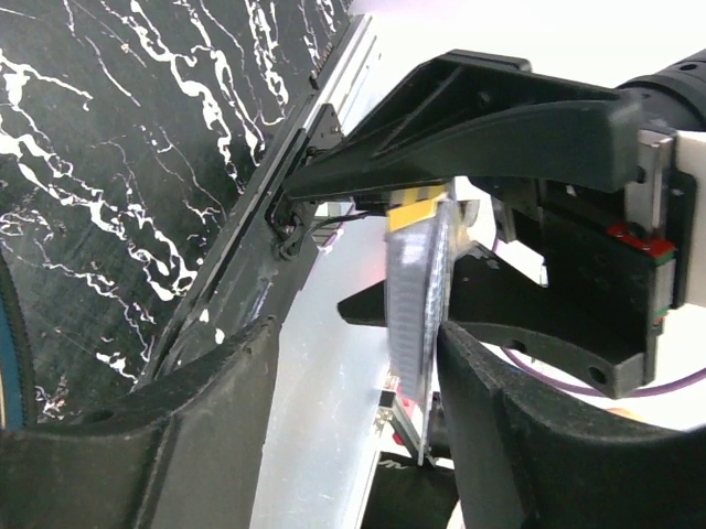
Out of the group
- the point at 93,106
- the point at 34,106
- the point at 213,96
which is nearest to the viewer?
the point at 34,106

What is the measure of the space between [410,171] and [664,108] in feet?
0.30

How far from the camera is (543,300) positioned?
188 millimetres

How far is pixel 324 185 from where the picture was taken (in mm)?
176

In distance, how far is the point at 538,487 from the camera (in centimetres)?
6.1

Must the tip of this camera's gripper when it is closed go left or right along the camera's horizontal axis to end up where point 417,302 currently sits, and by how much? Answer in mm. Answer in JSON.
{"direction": "right", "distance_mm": 18}

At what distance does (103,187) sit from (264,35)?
247 millimetres

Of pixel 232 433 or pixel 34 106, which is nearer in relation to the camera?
pixel 232 433

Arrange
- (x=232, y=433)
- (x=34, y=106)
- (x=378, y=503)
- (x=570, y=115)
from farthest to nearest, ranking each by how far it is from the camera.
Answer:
1. (x=378, y=503)
2. (x=34, y=106)
3. (x=570, y=115)
4. (x=232, y=433)

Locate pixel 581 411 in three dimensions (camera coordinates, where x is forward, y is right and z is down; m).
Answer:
(0.076, 0.037, 0.024)

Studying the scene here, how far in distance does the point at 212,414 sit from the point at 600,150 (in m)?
0.11

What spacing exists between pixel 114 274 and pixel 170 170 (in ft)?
0.31

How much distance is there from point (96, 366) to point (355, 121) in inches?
19.31

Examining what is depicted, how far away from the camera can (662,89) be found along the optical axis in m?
0.17

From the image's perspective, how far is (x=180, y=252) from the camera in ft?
1.30

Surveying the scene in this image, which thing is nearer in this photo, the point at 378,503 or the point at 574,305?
the point at 574,305

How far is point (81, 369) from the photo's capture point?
318 mm

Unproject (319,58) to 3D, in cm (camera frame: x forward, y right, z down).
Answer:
(58.6, -4.1, -25.2)

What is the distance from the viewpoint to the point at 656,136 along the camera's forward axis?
12.8 cm

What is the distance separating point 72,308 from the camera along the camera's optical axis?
1.017 ft

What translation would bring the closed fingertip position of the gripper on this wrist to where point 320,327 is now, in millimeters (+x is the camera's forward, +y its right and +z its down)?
(484, -43, 65)

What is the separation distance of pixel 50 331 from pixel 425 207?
0.27 m

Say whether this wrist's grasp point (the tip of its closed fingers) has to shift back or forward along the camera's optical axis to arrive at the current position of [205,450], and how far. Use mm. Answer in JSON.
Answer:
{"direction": "back", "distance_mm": 70}

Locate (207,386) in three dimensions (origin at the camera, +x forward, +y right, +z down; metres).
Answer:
(0.088, -0.027, 0.023)

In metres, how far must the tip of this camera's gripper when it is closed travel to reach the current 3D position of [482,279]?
0.08

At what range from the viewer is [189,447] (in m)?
0.07

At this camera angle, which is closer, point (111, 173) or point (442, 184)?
point (442, 184)
